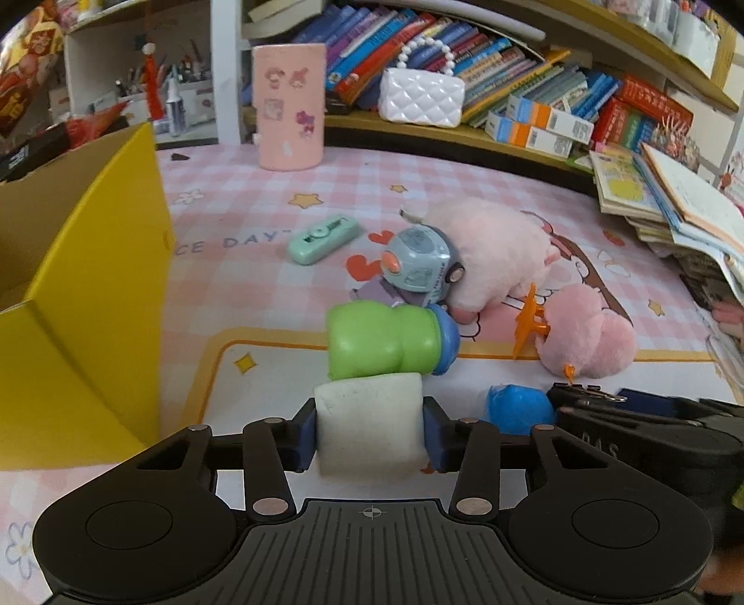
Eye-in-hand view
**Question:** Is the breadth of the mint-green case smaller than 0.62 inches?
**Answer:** no

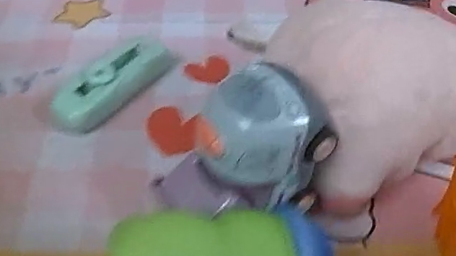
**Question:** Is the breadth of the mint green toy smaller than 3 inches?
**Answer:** yes

